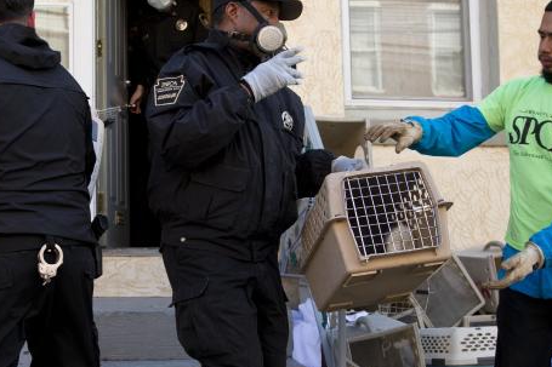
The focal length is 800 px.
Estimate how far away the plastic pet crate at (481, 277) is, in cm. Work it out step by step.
Endpoints: (485, 246), (485, 314)
Actual size ≈ 38.5 cm
Size in pixels = 314 - 246 = 68 px
Distance = focal length * actual size / size in pixels = 800 * 38.5 / 68 = 452.9 cm
